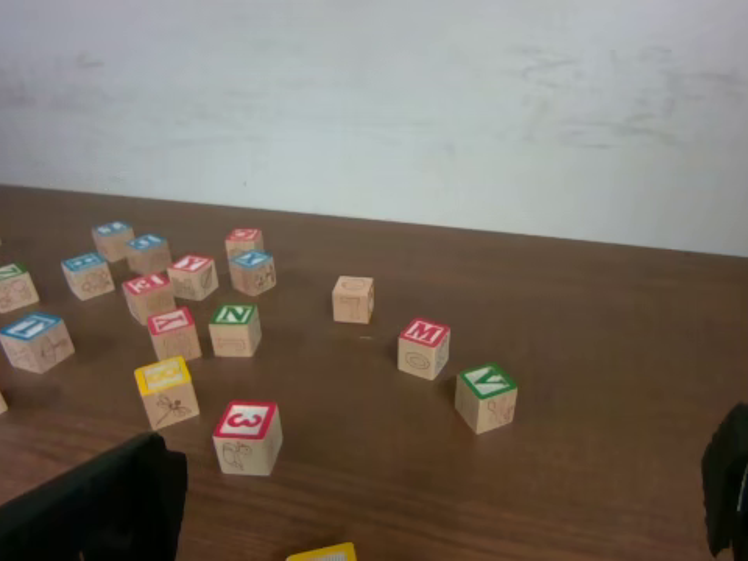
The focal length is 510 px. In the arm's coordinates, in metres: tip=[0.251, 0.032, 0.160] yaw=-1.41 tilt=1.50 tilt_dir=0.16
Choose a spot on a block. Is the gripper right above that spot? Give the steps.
Block: at (246, 430)
Going straight down, the gripper lands: below the image
Error right in the image ≈ -0.098 m
Error up in the image ≈ 0.145 m
Image right, in the arm's axes = (cos(yaw), sin(yaw)) = (cos(-1.41), sin(-1.41)) = (0.160, -0.987)
Image up, in the arm's axes = (-sin(yaw), cos(yaw)) = (0.987, 0.160)
Move = error right * image right + error up * image up = -0.098 * (0.160, -0.987) + 0.145 * (0.987, 0.160) = (0.127, 0.120) m
New position = tip + move = (0.251, 0.032) + (0.127, 0.120) = (0.378, 0.152) m
Distance to move = sqrt(0.127^2 + 0.120^2) = 0.175 m
Lined up (within 0.02 m)? 0.175 >= 0.02, so no
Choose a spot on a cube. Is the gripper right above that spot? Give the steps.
Cube: at (486, 387)
Going straight down, the gripper lands: below the image
Error right in the image ≈ 0.045 m
Error up in the image ≈ 0.188 m
Image right, in the arm's axes = (cos(yaw), sin(yaw)) = (cos(-1.41), sin(-1.41)) = (0.160, -0.987)
Image up, in the arm's axes = (-sin(yaw), cos(yaw)) = (0.987, 0.160)
Move = error right * image right + error up * image up = 0.045 * (0.160, -0.987) + 0.188 * (0.987, 0.160) = (0.193, -0.014) m
New position = tip + move = (0.251, 0.032) + (0.193, -0.014) = (0.444, 0.018) m
Distance to move = sqrt(0.193^2 + (-0.014)^2) = 0.194 m
Lined up (within 0.02 m)? 0.194 >= 0.02, so no
